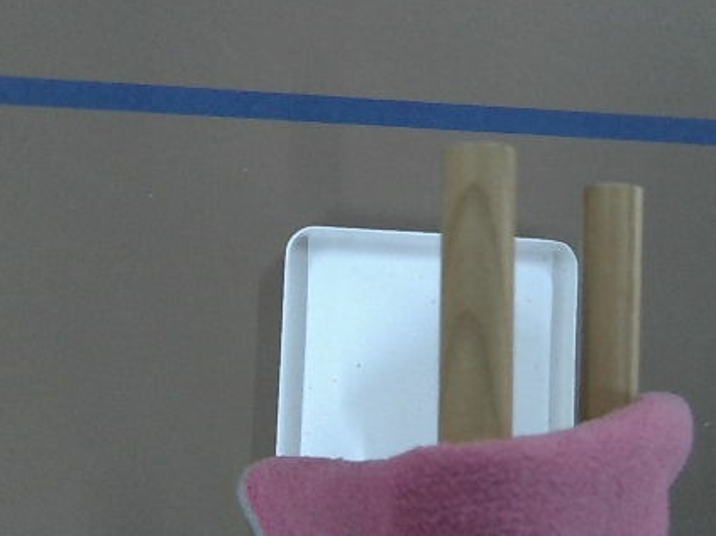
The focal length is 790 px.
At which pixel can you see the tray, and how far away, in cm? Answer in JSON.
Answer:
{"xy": [368, 344], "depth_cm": 28.4}

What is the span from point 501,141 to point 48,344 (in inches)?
6.99

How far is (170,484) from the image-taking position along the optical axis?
0.903 ft

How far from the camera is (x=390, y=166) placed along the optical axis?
292 millimetres

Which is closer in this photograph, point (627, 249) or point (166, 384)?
point (627, 249)

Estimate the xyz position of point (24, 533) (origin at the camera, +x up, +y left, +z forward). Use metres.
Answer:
(-0.090, 0.112, 0.270)

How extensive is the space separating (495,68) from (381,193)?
0.065 meters

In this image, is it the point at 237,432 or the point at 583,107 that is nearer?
the point at 237,432

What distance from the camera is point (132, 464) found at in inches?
10.83

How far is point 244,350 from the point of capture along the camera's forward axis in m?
0.281

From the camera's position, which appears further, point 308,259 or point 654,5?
point 654,5

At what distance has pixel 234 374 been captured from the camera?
28.0 cm

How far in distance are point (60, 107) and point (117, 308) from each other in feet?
0.240

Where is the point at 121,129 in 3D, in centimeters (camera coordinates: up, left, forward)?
(4.9, 8.3, 28.5)

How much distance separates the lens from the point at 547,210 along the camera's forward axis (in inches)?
11.62

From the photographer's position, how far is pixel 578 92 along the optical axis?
30.0 centimetres

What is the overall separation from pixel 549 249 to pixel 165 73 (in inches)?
6.03

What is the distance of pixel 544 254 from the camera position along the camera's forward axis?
0.957ft
